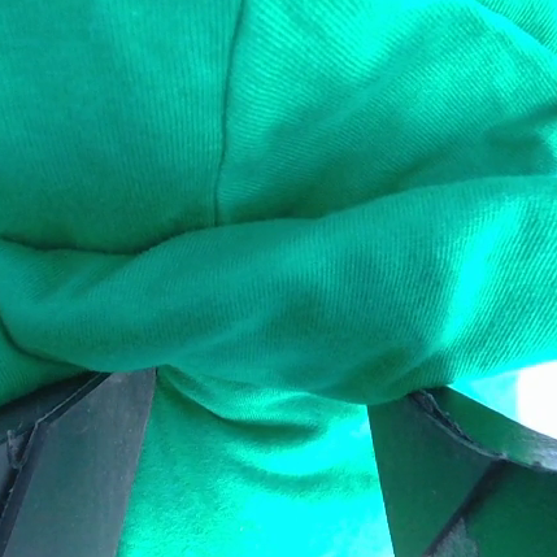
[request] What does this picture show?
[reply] A close-up of bunched green ribbed fabric, possibly a garment, with a seam and folds, between two dark gripper fingers.
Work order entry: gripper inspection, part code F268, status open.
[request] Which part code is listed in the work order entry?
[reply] The part code listed is F268.
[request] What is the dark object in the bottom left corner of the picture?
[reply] It is one of the gripper's fingers.
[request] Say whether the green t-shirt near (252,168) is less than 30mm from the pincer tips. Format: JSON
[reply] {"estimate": false}
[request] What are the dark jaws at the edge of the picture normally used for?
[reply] They are used for grasping and holding objects.
